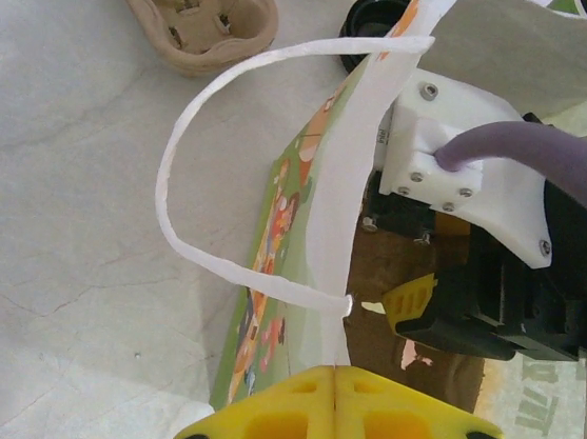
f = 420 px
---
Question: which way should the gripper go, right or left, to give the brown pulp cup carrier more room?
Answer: right

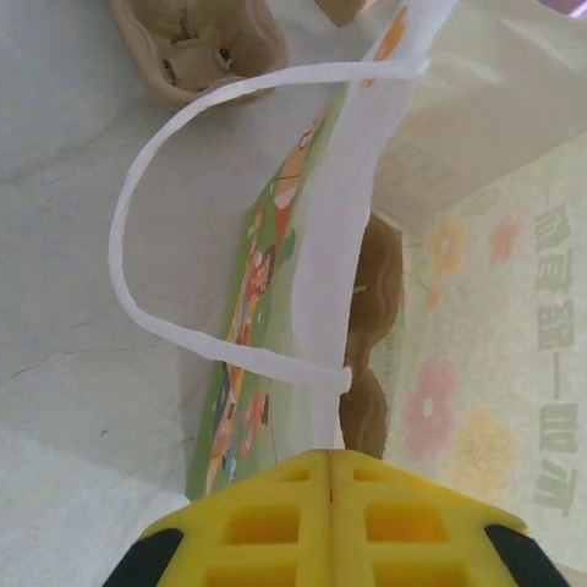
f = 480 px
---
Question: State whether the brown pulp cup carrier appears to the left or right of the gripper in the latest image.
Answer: left

